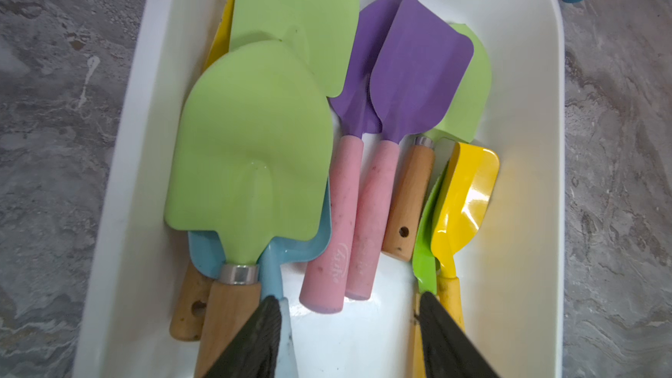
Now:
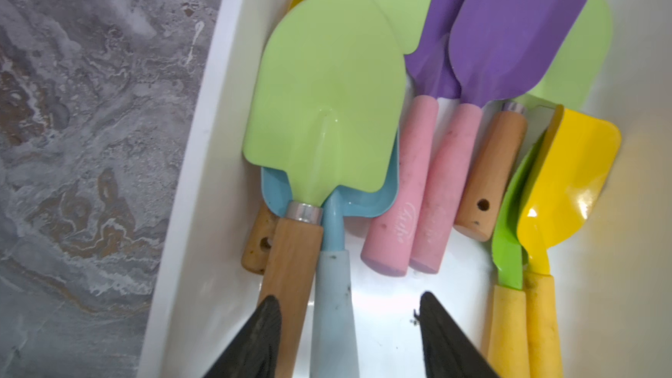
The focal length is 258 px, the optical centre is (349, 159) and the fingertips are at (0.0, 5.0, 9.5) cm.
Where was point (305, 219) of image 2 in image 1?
[241, 281]
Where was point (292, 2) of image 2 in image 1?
[212, 49]
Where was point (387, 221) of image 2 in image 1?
[322, 263]
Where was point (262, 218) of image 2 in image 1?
[191, 281]
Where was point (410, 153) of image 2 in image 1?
[340, 193]
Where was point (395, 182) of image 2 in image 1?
[328, 225]
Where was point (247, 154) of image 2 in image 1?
[171, 220]
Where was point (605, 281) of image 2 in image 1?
[493, 275]
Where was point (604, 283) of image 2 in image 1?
[492, 277]
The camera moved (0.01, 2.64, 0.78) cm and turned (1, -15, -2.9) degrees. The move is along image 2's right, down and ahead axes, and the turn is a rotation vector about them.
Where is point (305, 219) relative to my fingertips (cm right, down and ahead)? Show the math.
Match in image 1: (241, 281)
Lens distortion: small, but non-square pixels can throw off triangulation
Depth ≈ 11.8 cm
Right of the camera = (x - centre x) · depth / focal length = (305 - 349) · 11.8 / 258 = -2.0 cm
Down from the camera = (y - centre y) · depth / focal length = (219 - 159) · 11.8 / 258 = 2.7 cm
From the fingertips = (right, down, depth) - fingertips = (-2.0, 2.7, 11.8) - (0.0, 5.0, 9.5) = (-2.0, -2.3, 2.3) cm
Is that point where the fingertips would close? no
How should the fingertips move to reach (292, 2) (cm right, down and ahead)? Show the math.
Match in image 1: (212, 49)
Lens distortion: small
Without the rotation = (212, 49) rotated by (-1, 15, 2.9) degrees = (295, 60)
Parallax in y = 60 - 2 = 58 px
Pixels from centre = 60 - 159 = -99 px
Depth = (focal length · move down - pixels from centre · move ahead) / parallax = (258 · 2.64 - (-99) · 0.78) / 58 = (681.12 - (-77.22)) / 58 = 758.34 / 58 = 13.1 cm
Right of the camera ≈ -2.9 cm
Down from the camera ≈ -7.5 cm
From the fingertips = (right, down, depth) - fingertips = (-2.9, -7.5, 13.1) - (0.0, 5.0, 9.5) = (-2.9, -12.5, 3.6) cm
Is that point where the fingertips would close? no
